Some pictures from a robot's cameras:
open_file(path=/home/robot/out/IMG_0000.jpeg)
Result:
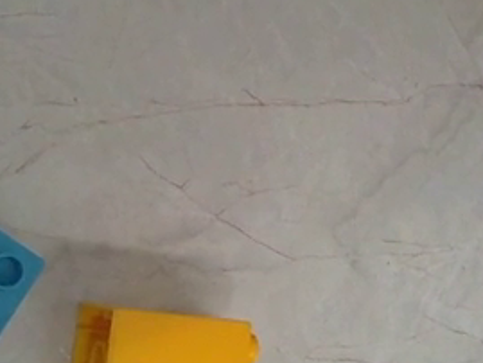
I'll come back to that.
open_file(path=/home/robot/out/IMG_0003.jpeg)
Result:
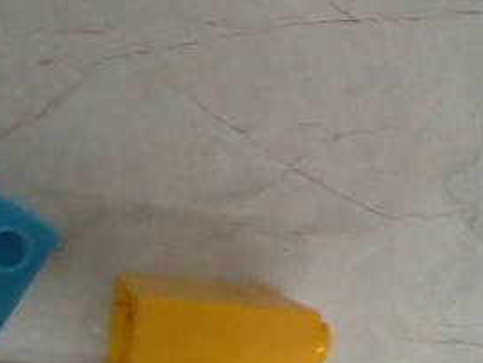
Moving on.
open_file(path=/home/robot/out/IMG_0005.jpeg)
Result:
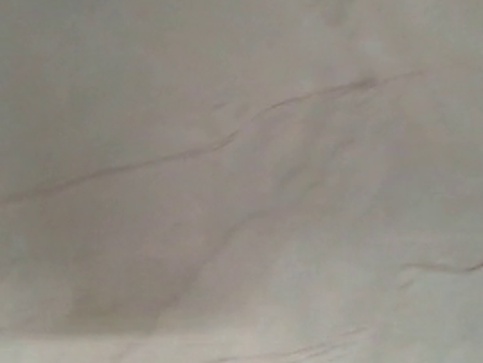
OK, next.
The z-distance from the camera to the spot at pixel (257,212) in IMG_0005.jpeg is 6.4 inches.
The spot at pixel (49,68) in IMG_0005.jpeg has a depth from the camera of 5.9 inches.
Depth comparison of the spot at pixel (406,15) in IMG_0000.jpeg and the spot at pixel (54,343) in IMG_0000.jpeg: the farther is the spot at pixel (406,15) in IMG_0000.jpeg.
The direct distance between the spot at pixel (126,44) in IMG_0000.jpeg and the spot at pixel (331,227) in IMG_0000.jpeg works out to 3.5 inches.
